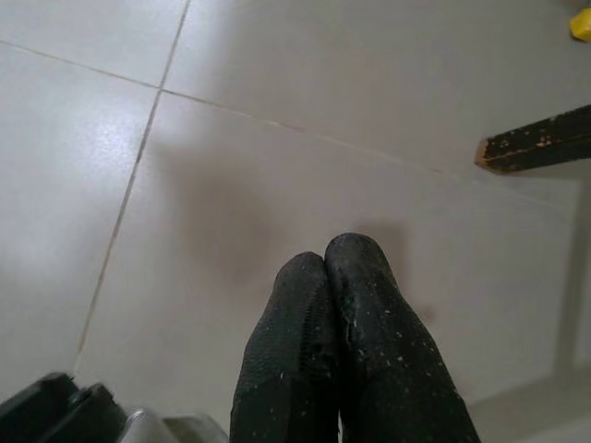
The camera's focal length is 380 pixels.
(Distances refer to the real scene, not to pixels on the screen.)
Now find how far point (x=445, y=378) is from point (x=373, y=255). Answer: 3.0 centimetres
how far away is point (x=383, y=309) from the camera in this shot Answer: 6.5 centimetres
what is distance of point (x=445, y=378) to the camera Answer: 5.9 centimetres
